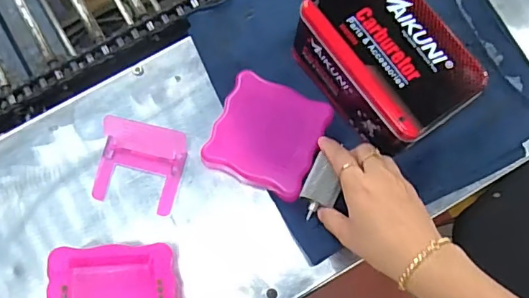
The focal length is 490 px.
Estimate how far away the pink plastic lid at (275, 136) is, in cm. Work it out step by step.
Endpoints: (215, 121), (313, 162)
Physical span: about 10.7 cm
Apparent span = sqrt((313 - 215)^2 + (162 - 121)^2) = 106 px
Depth = focal length * physical span / apparent span = 490 * 10.7 / 106 = 49.5 cm
